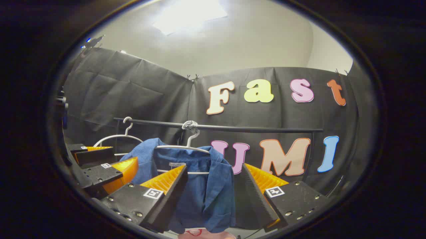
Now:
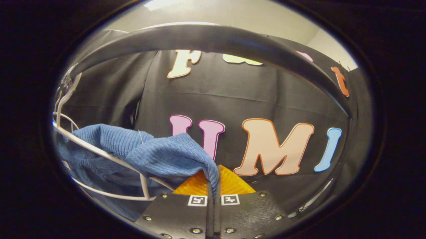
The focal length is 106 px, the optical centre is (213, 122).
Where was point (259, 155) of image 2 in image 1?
[271, 162]
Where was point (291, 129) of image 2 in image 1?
[292, 144]
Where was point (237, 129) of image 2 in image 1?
[257, 147]
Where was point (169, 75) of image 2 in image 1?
[207, 112]
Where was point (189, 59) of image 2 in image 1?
[221, 100]
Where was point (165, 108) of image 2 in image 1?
[207, 135]
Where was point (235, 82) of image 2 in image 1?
[254, 117]
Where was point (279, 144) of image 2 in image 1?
[285, 154]
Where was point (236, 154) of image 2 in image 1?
[257, 162]
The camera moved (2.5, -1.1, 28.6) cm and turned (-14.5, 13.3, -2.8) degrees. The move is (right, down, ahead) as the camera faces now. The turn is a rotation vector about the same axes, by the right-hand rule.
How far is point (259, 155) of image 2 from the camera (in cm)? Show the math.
Same point in image 1: (271, 162)
Lens distortion: too large to triangulate
Estimated depth ≈ 39.5 cm
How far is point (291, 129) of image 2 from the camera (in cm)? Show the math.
Same point in image 1: (292, 144)
Lens distortion: too large to triangulate
Estimated depth ≈ 36.4 cm
